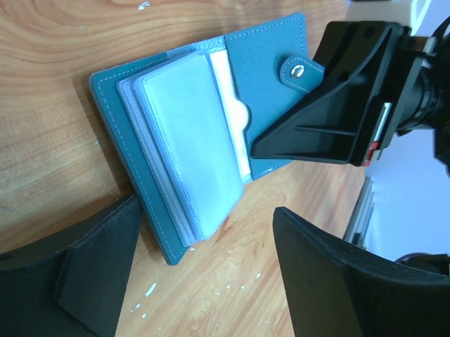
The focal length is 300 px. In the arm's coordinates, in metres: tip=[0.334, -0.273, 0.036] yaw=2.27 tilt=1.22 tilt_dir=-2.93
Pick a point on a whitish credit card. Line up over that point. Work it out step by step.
Whitish credit card: pixel (240, 130)
Where the gripper would land: (182, 208)
Offset right in the image ≈ 0.057 m
Offset up in the image ≈ 0.052 m
Image right, in the arm's axes = (cos(yaw), sin(yaw)) = (cos(2.27), sin(2.27)) = (-0.644, 0.765)
Image up, in the arm's axes = (-sin(yaw), cos(yaw)) = (-0.765, -0.644)
Move = offset right * image right + offset up * image up = 0.057 * (-0.644, 0.765) + 0.052 * (-0.765, -0.644) = (-0.076, 0.010) m
Goal = tip + move = (0.334, -0.273) + (-0.076, 0.010) = (0.258, -0.263) m
Length of the move = sqrt((-0.076)^2 + 0.010^2) = 0.077 m
Lined up before the move (within 0.02 m)? 0.077 >= 0.02, so no
